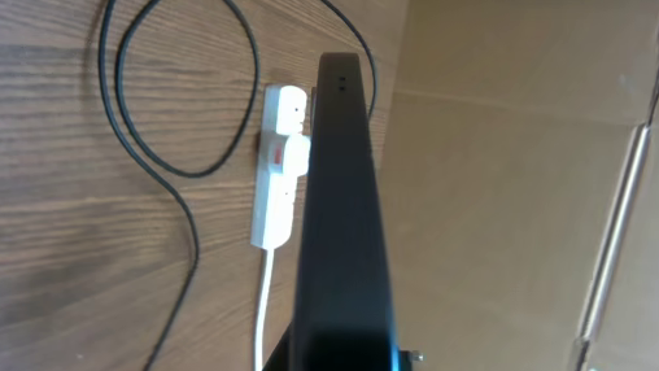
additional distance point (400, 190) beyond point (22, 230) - 0.574 metres
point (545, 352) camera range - 0.758 metres
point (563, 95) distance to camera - 0.728 metres
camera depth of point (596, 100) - 0.704 metres
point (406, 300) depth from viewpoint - 0.886 metres
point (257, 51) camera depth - 0.484 metres
